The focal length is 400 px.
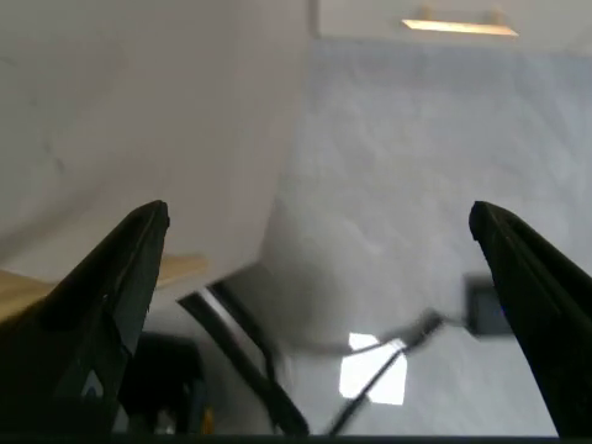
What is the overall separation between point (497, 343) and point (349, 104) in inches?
21.15

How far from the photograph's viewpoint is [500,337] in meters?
0.73

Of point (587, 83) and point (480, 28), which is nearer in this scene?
point (480, 28)

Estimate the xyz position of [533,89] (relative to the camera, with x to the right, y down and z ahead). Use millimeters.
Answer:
(457, -255, 781)

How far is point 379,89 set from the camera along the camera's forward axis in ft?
2.61

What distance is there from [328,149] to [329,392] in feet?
1.56

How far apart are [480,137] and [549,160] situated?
13.8 centimetres

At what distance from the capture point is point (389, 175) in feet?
2.62

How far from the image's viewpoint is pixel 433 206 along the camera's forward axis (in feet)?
2.60

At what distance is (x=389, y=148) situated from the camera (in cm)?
79.8

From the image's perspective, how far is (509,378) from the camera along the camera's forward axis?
76.6 centimetres

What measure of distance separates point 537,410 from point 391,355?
0.939 ft

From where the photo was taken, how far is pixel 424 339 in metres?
0.78

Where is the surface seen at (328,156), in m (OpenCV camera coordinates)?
(0.064, -0.131, 0.802)

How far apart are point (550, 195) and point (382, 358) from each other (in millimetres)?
450

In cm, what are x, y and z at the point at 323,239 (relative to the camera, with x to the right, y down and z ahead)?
(5.4, 3.5, 80.1)

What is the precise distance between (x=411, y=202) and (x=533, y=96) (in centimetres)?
30.9

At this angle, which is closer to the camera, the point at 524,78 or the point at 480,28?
the point at 480,28

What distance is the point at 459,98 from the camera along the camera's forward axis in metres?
0.79

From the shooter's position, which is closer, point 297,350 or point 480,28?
point 480,28

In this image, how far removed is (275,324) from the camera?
808 mm
